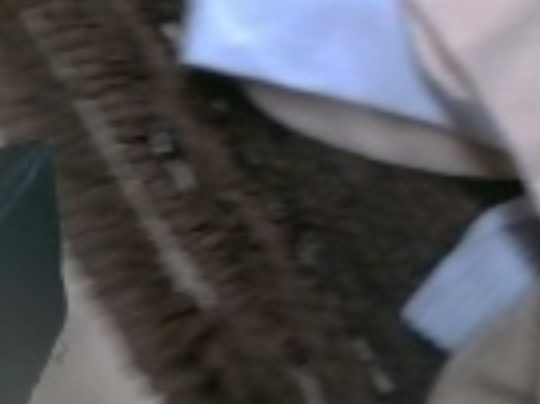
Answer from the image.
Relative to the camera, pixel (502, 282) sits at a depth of 20.8 centimetres.
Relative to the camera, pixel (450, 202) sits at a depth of 21.8 centimetres.
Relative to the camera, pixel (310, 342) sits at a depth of 18.4 centimetres.
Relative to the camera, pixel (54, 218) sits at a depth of 9.7 centimetres.
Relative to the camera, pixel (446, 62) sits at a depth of 19.7 centimetres.
